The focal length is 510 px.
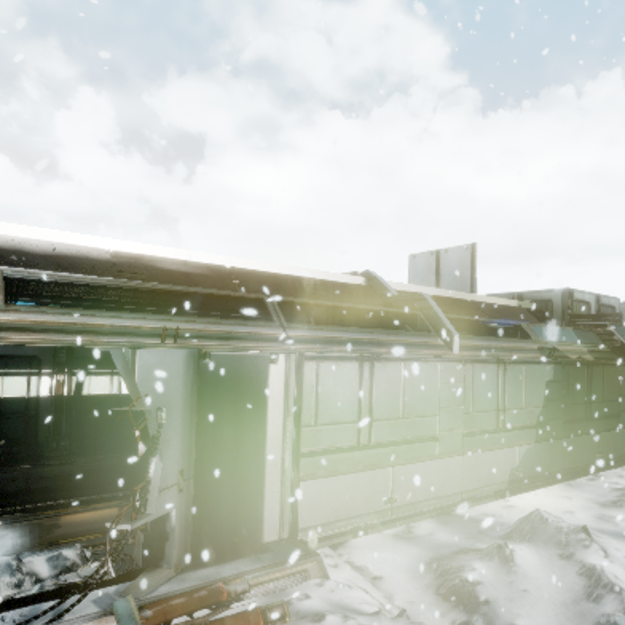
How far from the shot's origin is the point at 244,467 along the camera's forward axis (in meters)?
7.09

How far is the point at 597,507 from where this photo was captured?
370 inches

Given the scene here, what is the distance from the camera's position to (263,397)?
23.9 ft

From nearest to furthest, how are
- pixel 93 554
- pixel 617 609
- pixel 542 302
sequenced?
pixel 617 609 → pixel 93 554 → pixel 542 302

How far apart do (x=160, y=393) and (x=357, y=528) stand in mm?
3999

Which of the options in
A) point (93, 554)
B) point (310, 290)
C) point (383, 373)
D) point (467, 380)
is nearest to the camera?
point (93, 554)

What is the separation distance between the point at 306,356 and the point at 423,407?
8.52ft

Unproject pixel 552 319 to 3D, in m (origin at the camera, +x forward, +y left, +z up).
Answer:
(15.43, -7.70, -0.28)

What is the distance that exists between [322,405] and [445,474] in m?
3.10

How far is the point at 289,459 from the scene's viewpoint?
7.47 meters

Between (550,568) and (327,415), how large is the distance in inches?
149

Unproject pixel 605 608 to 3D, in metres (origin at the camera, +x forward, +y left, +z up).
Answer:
(5.59, -3.54, -3.59)

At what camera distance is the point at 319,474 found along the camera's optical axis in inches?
298

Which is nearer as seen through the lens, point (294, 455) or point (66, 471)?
point (294, 455)

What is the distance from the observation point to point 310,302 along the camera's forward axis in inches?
352

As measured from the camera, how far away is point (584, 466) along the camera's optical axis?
1173cm

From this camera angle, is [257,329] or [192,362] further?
[257,329]

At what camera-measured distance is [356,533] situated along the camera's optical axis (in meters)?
7.88

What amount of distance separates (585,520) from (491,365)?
3.32 metres

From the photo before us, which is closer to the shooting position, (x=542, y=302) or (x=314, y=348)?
(x=314, y=348)

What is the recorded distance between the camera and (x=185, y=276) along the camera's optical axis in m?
9.17

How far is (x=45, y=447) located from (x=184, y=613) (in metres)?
9.06

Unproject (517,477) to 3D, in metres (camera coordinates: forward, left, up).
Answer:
(10.22, -4.38, -3.55)
